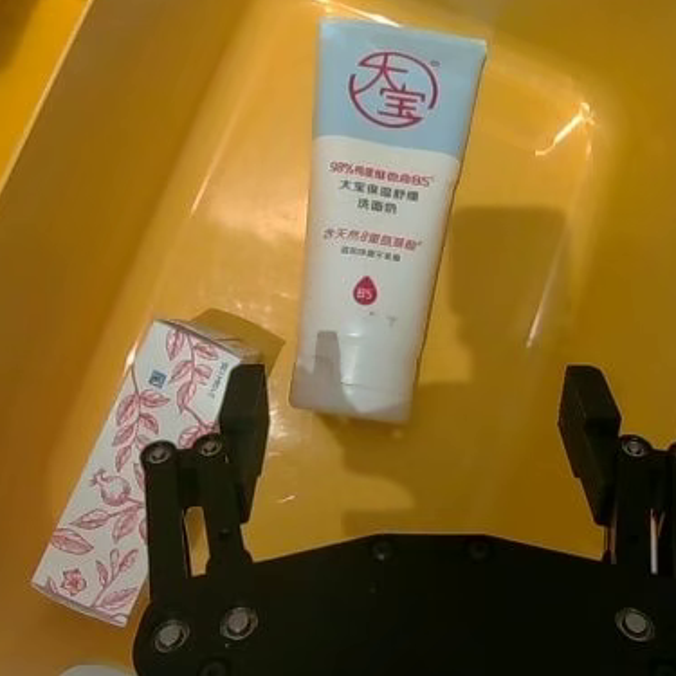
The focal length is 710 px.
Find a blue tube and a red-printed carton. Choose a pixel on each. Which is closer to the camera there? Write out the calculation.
Blue tube: pixel (379, 213), depth ≈ 25.4 cm
Red-printed carton: pixel (107, 509), depth ≈ 23.0 cm
Comparison: 23.0 < 25.4
Closer to the camera: red-printed carton
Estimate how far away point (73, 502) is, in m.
0.230
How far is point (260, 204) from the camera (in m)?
0.320
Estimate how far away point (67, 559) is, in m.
0.229
